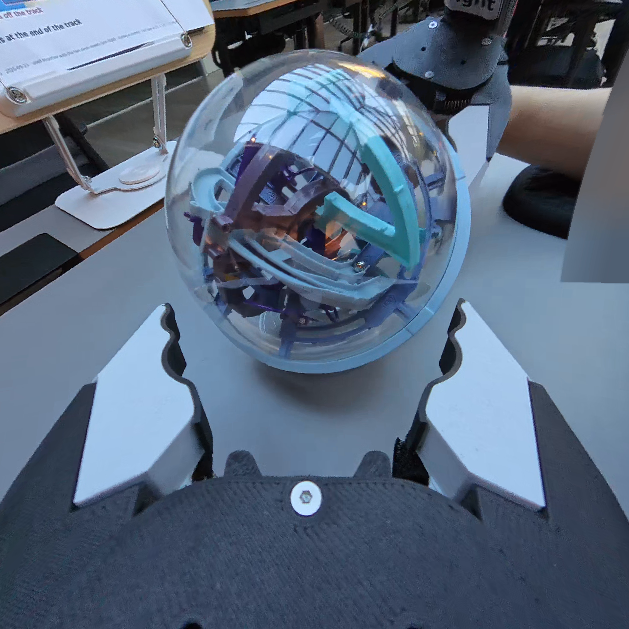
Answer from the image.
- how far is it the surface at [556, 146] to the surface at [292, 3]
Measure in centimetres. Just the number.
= 276.3
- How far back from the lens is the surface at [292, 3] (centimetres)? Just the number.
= 195.1
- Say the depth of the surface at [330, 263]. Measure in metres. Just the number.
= 0.115
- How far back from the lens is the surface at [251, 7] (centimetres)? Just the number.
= 162.0
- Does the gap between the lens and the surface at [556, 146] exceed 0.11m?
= Yep.
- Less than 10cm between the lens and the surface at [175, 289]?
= Nope.
